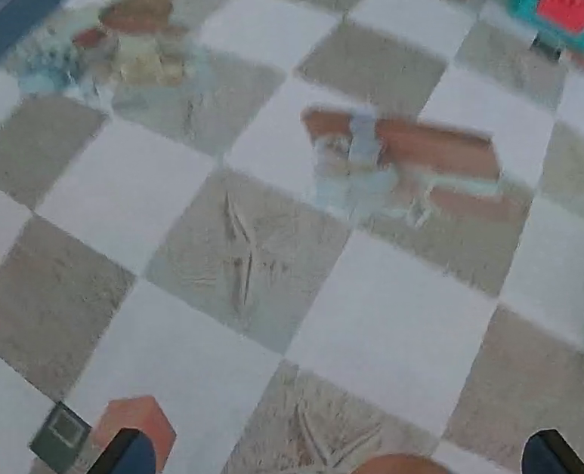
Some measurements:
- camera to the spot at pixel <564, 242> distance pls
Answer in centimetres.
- Maybe 19.0 cm.
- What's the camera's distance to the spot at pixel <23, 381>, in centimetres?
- Maybe 16.1 cm.
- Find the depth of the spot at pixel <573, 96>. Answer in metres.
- Somewhere near 0.234 m.
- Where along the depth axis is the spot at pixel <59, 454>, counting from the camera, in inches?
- The spot at pixel <59, 454> sits about 5.9 in away.
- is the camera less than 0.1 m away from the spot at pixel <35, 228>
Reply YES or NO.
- NO.
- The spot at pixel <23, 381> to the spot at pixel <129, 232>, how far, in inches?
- Somewhere around 3.1 in.
